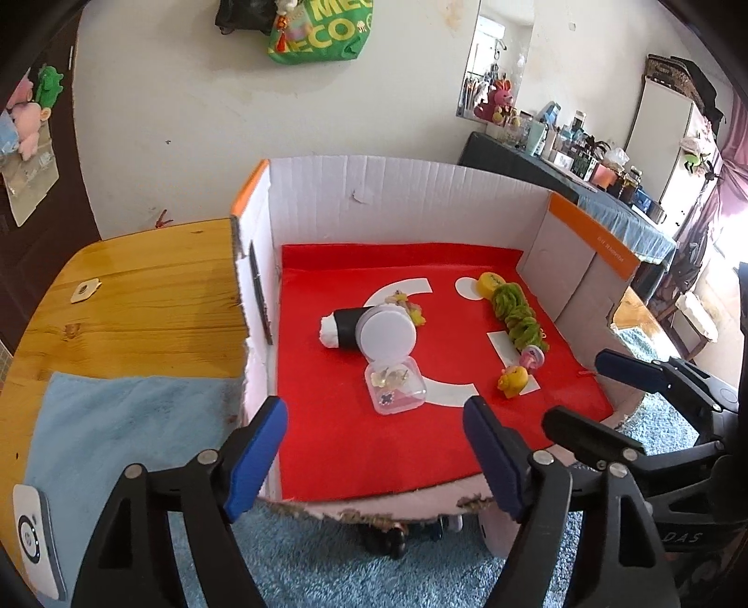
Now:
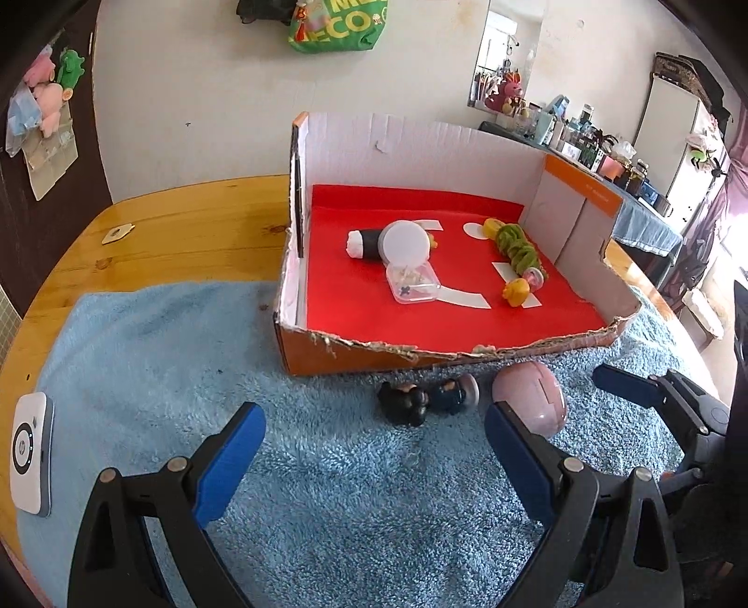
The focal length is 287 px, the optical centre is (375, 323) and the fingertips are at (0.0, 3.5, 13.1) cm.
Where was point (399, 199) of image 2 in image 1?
[383, 255]
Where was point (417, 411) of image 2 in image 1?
[397, 548]
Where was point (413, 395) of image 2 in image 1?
[392, 536]
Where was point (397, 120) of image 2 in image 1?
[378, 162]
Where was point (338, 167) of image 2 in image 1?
[309, 222]
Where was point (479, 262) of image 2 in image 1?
[473, 336]
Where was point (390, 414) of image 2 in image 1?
[370, 545]
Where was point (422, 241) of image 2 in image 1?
[406, 331]
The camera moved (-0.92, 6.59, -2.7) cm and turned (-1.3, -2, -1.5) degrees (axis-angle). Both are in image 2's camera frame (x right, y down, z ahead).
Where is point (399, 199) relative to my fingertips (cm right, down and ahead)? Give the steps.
In image 1: (383, 255)
Lens distortion: too large to triangulate
Depth by eye ≈ 29.2 cm
Right of the camera ≈ 2.7 cm
Down from the camera ≈ -13.6 cm
Offset = (right, down, depth) − fingertips = (2.7, -13.6, 29.2) − (0.0, 3.5, 13.1) = (2.7, -17.1, 16.1) cm
Is that point where the fingertips would close? no
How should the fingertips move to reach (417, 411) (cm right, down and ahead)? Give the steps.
In image 1: (397, 548)
Lens distortion: too large to triangulate
Depth by eye ≈ 13.8 cm
Right of the camera ≈ 2.1 cm
Down from the camera ≈ 4.4 cm
Offset = (right, down, depth) − fingertips = (2.1, 4.4, 13.8) − (0.0, 3.5, 13.1) = (2.1, 0.9, 0.7) cm
Is that point where the fingertips would close? maybe
